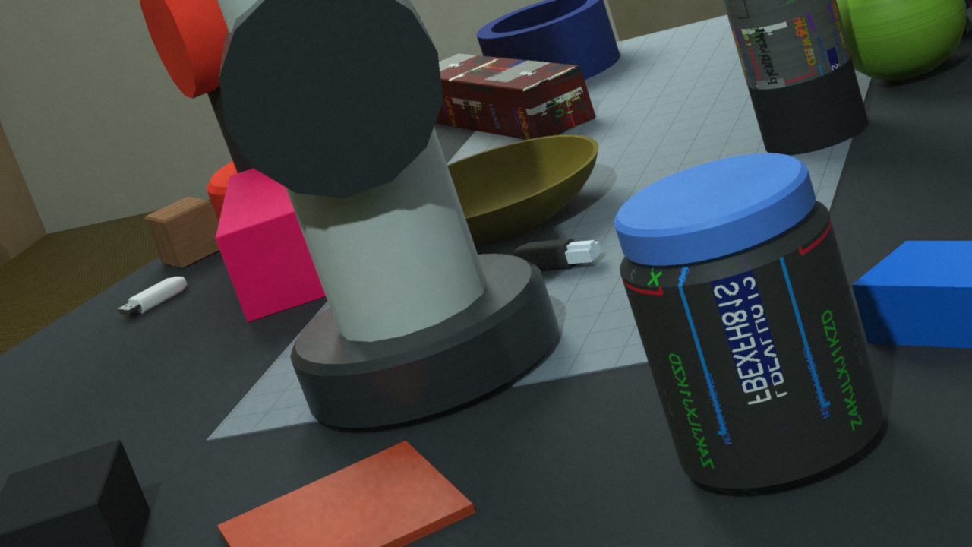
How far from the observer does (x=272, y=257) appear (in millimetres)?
1067

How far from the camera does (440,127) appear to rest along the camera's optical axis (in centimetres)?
138.0

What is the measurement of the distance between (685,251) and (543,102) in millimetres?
598

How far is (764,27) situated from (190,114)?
13.059 ft

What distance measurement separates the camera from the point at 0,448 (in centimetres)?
100.8

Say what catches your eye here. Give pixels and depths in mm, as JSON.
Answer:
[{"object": "box", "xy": [512, 96], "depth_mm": 1250}, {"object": "plug", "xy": [154, 296], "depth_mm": 1166}]

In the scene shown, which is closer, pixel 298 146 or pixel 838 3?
pixel 298 146

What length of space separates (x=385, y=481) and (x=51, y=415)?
0.314 meters

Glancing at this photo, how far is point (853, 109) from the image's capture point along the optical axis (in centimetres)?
104.0

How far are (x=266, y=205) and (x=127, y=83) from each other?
392.8cm

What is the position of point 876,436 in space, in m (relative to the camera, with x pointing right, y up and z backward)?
(0.146, -0.061, -0.696)

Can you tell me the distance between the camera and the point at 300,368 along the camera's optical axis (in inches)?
34.35

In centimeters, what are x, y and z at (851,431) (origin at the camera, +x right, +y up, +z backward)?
(13.2, -5.7, -67.4)

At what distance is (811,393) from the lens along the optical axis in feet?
2.174

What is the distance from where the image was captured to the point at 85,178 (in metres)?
5.081

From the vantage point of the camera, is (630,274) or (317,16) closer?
(630,274)

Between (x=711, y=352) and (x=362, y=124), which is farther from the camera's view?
(x=362, y=124)

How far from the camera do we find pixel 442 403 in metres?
0.842
